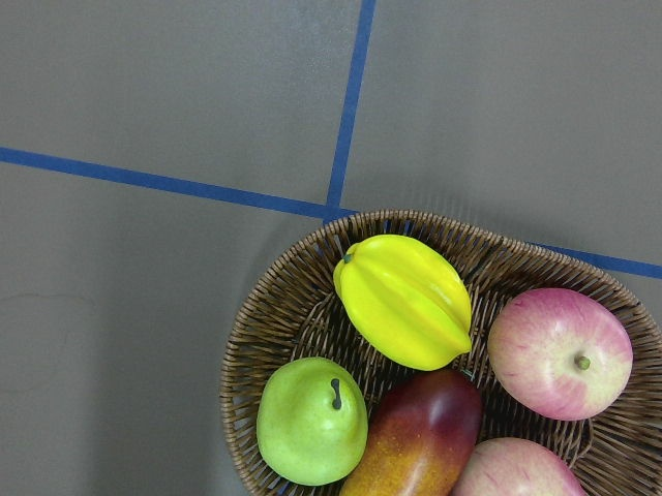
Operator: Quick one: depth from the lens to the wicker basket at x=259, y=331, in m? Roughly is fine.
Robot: 0.32 m
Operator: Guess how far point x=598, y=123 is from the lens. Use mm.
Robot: 369 mm
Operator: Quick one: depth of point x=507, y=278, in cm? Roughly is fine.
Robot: 34 cm
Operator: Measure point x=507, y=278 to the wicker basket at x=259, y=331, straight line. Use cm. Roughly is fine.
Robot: 18 cm
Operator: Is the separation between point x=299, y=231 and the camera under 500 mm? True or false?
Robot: True
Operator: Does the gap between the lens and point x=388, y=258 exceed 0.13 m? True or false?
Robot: True
